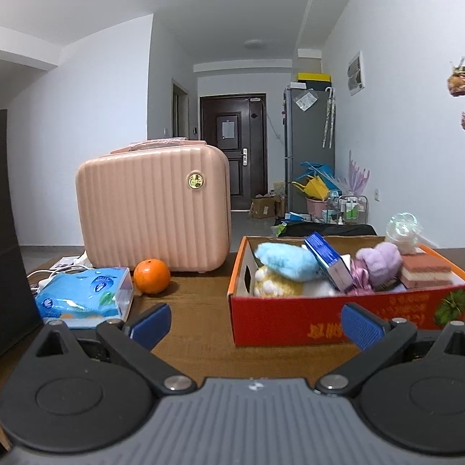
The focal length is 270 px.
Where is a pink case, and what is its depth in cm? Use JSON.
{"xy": [162, 204], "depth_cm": 44.5}
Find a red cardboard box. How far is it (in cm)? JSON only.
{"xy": [277, 320], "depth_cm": 28.3}
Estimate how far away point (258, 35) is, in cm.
283.5
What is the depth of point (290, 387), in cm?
5.8
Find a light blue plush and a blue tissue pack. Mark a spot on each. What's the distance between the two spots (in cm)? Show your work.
Light blue plush: at (293, 262), depth ~ 31.7 cm
Blue tissue pack: at (84, 299), depth ~ 30.0 cm
Gap across the image ~ 28.0 cm
Depth gap = 31.7 - 30.0 = 1.7 cm
Straight-line distance = sqrt(gap across the image**2 + depth gap**2) = sqrt(28.0**2 + 1.7**2) = 28.1 cm
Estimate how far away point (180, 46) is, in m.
3.012
